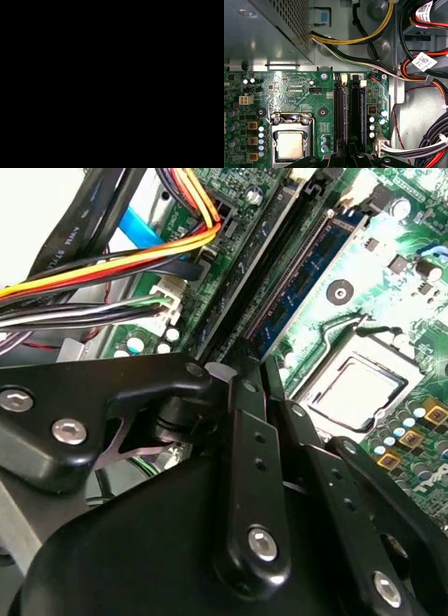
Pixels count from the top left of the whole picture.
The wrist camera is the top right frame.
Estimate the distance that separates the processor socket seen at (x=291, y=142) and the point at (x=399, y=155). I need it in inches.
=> Approx. 4.6 in.
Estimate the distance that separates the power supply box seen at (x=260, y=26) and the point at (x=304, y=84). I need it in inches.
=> Approx. 4.6 in.
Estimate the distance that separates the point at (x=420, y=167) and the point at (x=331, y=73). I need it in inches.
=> Approx. 5.1 in.
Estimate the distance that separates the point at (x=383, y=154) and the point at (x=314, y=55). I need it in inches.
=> Approx. 5.5 in.
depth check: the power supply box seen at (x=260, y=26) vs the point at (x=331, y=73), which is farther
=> The point at (x=331, y=73).
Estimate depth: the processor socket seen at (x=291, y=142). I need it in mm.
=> Approx. 176 mm.
